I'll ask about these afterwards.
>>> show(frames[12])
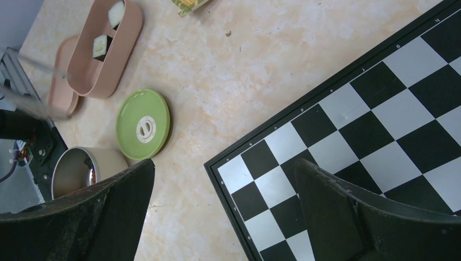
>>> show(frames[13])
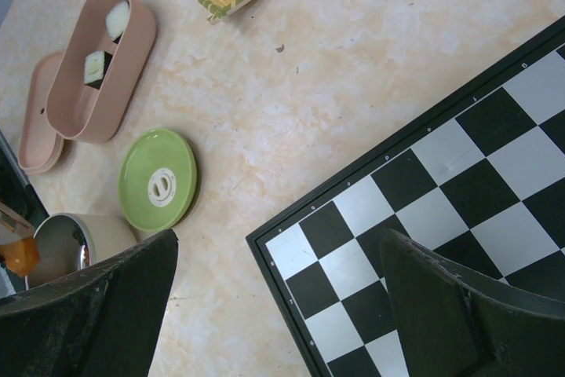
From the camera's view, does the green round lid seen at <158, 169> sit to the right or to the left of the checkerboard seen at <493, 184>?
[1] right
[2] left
[2] left
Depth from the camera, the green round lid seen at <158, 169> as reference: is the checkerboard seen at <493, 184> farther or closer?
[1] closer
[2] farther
[1] closer
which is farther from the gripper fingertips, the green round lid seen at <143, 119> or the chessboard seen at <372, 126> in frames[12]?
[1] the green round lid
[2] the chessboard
[1] the green round lid
